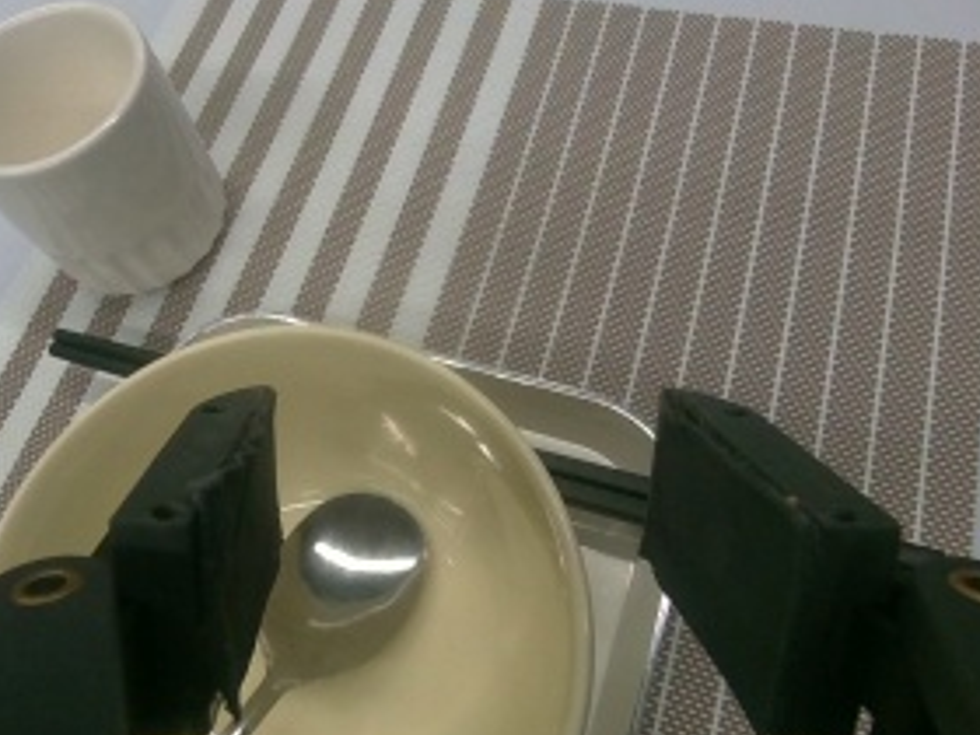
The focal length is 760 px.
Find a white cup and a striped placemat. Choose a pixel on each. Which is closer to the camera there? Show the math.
White cup: at (78, 169), depth ≈ 20.0 cm
Striped placemat: at (628, 201), depth ≈ 24.4 cm
Comparison: 20.0 < 24.4
Answer: white cup
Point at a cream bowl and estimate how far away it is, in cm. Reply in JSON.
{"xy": [442, 729], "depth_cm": 17.8}
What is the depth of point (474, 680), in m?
0.179
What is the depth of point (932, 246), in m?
0.222
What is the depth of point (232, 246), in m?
0.261
